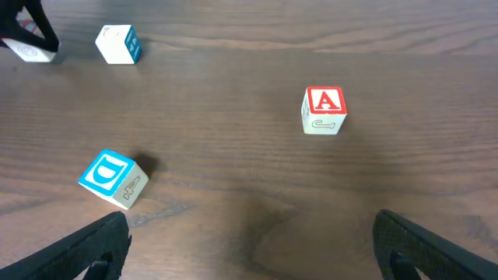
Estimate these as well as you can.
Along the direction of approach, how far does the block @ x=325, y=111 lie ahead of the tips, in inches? 4.8 inches
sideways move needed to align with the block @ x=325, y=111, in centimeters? right by 6.2 centimeters
